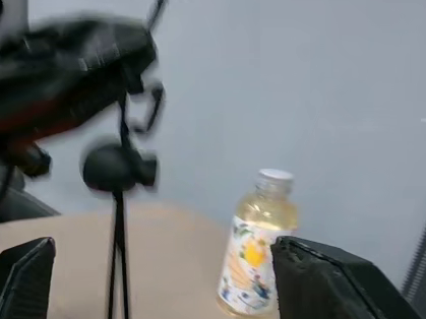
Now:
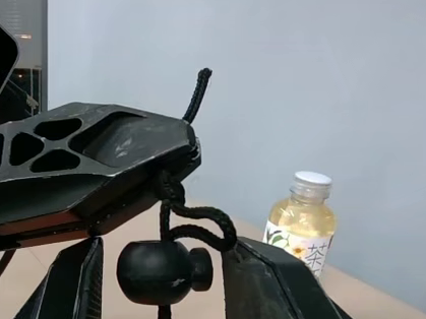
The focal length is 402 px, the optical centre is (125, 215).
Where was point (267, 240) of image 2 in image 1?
[234, 233]
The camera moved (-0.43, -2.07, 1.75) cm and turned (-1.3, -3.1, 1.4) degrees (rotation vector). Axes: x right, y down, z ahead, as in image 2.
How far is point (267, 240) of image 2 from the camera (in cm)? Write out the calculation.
In image 1: (234, 233)
Lens distortion: small
Corrected for the turn = (234, 233) rotated by (1.3, 3.1, -1.4) degrees = (258, 221)
Shift in y = 221 − 240 = -19 px
Pixels from centre = 221 − 215 = 6 px
Depth = (focal length × move down − pixels from centre × move ahead) ÷ shift = (402 × (-2.07) − 6 × 1.75) ÷ (-19) = (-832.14 − 10.5) ÷ (-19) = -842.64 ÷ (-19) = 44.3 cm
